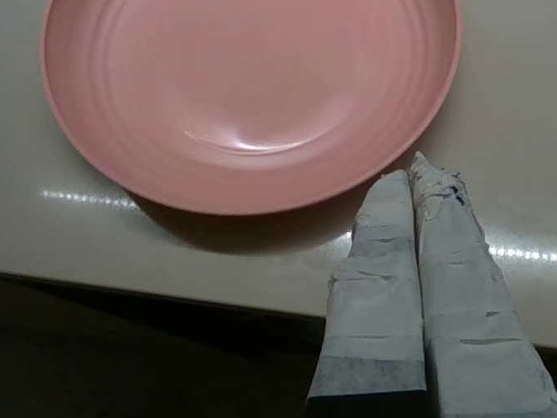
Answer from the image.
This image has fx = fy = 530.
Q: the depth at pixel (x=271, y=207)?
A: 0.229 metres
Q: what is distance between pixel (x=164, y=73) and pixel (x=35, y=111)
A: 0.065 metres
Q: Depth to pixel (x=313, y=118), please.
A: 0.259 metres
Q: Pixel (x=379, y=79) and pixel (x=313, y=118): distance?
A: 0.038 metres
